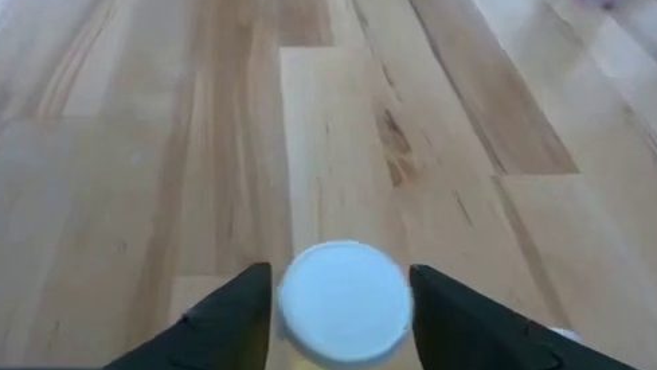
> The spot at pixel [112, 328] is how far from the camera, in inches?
5.4in
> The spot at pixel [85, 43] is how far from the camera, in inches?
9.5in
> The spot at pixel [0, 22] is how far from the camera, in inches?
9.9in
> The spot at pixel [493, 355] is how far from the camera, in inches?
2.7in
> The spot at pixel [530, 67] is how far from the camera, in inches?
10.1in
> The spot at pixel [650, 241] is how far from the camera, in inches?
7.1in
